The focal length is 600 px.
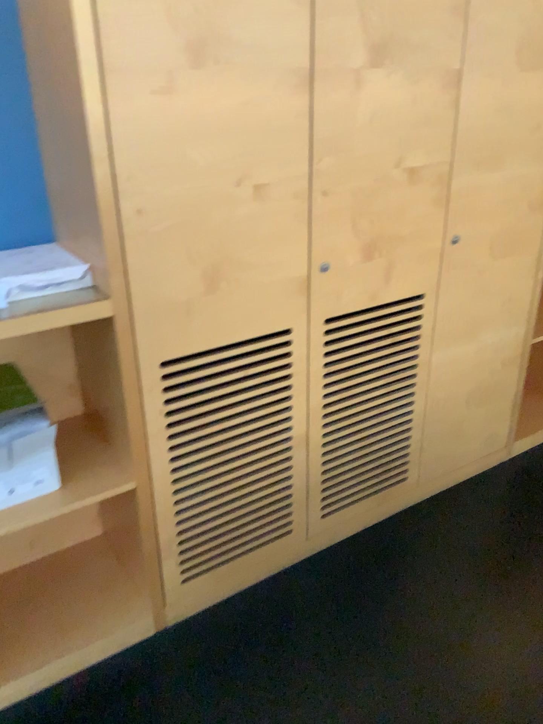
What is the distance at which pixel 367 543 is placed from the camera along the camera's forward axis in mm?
2178

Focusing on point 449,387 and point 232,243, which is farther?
point 449,387

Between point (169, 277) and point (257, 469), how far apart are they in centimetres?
71

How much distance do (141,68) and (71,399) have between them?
1050 millimetres

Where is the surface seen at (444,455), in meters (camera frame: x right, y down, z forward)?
(0.69, 0.40, 2.40)

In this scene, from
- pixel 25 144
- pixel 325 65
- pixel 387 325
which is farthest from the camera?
pixel 387 325

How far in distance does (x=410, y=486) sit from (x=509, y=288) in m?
0.84

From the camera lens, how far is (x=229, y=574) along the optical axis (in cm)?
196

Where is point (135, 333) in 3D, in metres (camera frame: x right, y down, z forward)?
(-0.33, -0.05, 1.49)

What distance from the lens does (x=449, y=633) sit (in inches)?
71.5

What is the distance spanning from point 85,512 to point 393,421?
1.14m

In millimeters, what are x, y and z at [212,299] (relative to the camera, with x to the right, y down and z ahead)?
(-152, -141, 1574)

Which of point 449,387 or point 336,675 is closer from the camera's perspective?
point 336,675

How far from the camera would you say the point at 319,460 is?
202 centimetres

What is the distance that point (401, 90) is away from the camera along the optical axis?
166cm

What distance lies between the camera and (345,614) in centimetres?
189

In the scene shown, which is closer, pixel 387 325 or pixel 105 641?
pixel 105 641

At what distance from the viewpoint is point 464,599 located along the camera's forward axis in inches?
76.0

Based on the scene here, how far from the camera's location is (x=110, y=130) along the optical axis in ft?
4.27

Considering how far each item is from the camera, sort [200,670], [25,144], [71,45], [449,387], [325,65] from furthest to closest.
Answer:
[449,387] > [200,670] > [25,144] > [325,65] > [71,45]

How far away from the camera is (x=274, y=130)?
4.90 feet

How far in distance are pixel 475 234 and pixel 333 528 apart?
114 centimetres

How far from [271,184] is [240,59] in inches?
11.7
